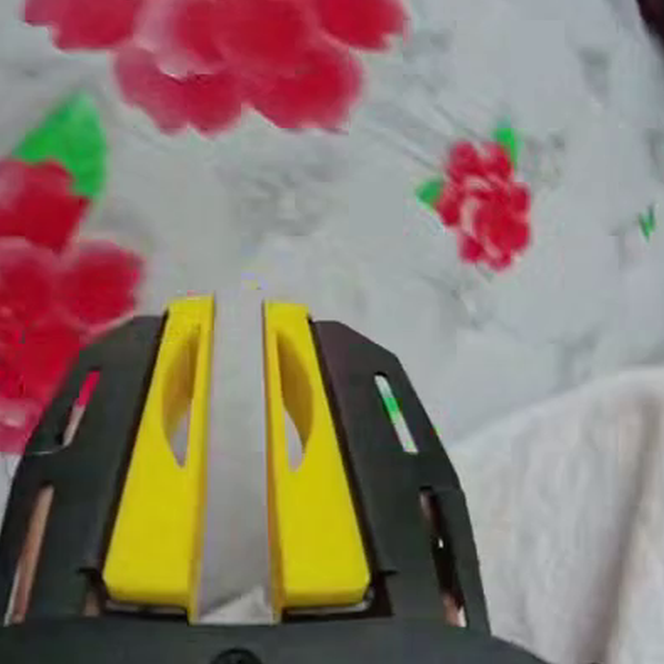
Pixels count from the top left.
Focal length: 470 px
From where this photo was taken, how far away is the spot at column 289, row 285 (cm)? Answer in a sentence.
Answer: The distance between the lens and the spot at column 289, row 285 is 22.3cm.
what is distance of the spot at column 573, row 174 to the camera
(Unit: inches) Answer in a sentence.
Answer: Measured from the camera, the spot at column 573, row 174 is 12.2in away.
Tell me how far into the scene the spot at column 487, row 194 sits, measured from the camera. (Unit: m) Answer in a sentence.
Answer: Relative to the camera, the spot at column 487, row 194 sits at a depth of 0.273m.
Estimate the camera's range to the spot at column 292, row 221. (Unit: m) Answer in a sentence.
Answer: The camera is separated from the spot at column 292, row 221 by 0.221m.
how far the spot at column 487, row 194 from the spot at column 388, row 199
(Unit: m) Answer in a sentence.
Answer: The estimated distance from the spot at column 388, row 199 to the spot at column 487, row 194 is 0.073m.
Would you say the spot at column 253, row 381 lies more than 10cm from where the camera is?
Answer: Yep.
